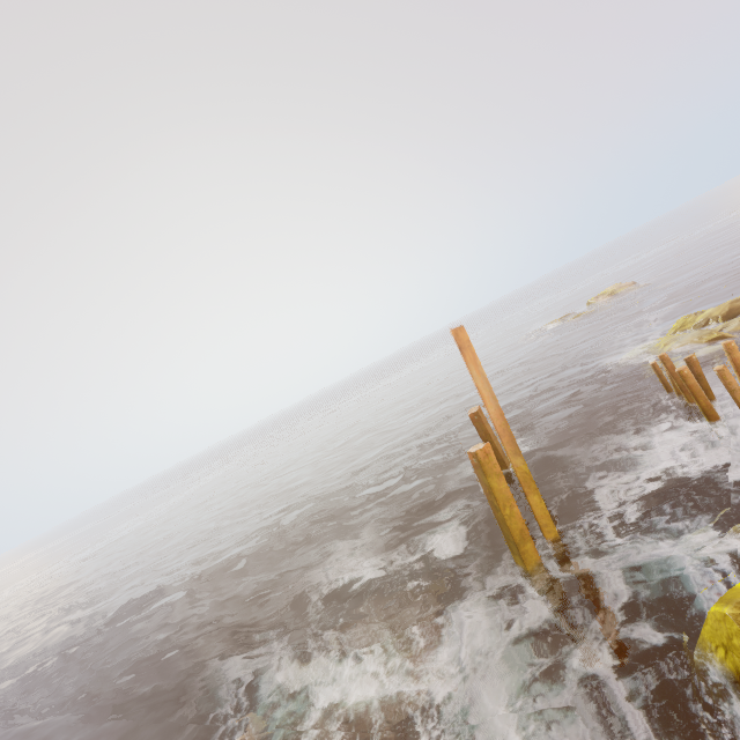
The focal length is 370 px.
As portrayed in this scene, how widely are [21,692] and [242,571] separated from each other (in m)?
11.3

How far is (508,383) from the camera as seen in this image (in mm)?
28281

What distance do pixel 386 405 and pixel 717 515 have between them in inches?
1697

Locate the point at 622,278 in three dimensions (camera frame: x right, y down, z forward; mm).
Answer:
(39134, -14239, 57312)

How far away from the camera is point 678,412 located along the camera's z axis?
12469 mm

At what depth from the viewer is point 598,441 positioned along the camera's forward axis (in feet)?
43.4

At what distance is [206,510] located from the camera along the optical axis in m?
40.6

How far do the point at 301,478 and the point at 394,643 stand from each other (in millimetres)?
25286

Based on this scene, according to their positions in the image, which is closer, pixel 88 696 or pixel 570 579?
pixel 570 579

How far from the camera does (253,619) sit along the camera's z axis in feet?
43.2

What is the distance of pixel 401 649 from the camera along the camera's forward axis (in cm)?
788

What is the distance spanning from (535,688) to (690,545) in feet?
14.0

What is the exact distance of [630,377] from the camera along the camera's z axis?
16859 millimetres

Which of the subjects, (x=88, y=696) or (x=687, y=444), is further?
(x=88, y=696)

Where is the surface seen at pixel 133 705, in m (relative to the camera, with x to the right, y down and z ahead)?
(-7.46, 10.60, 11.68)

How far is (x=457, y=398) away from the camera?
32156 mm

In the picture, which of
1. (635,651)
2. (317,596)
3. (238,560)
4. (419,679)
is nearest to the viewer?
(635,651)

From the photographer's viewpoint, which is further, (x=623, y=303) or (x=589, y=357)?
(x=623, y=303)

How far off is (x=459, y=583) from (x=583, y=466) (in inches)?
233

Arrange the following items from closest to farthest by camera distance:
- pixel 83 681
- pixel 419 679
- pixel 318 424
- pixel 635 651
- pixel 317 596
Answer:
pixel 635 651
pixel 419 679
pixel 317 596
pixel 83 681
pixel 318 424

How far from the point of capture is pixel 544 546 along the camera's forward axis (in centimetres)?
948

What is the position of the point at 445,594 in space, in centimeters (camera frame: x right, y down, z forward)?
(184, 546, 898)

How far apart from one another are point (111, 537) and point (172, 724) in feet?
221
